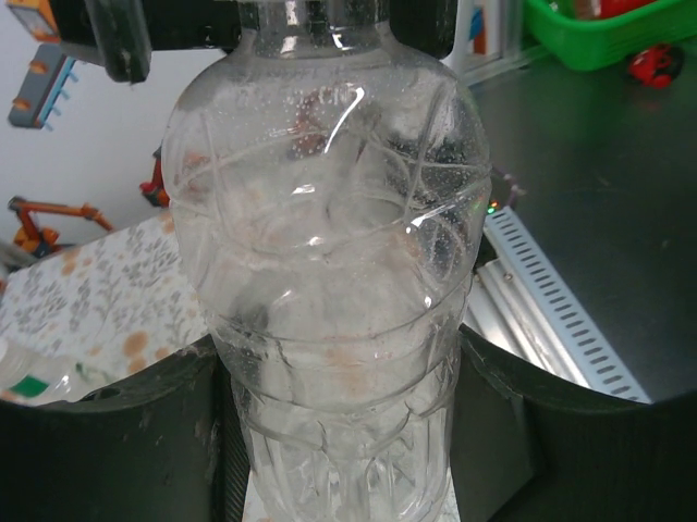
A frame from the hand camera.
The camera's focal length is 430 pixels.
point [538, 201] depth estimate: 56.5cm.
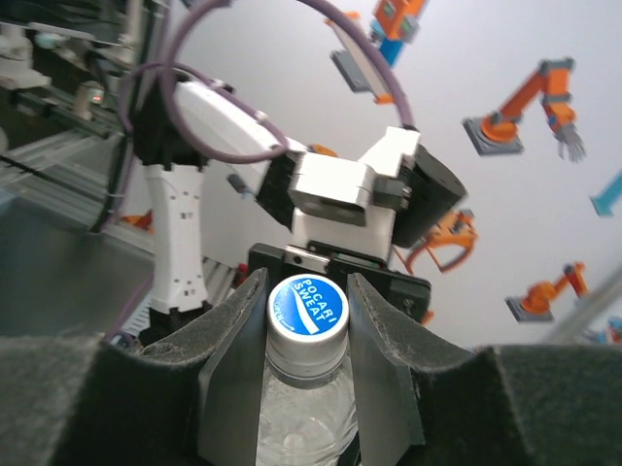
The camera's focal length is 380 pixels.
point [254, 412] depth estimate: 10.8cm.
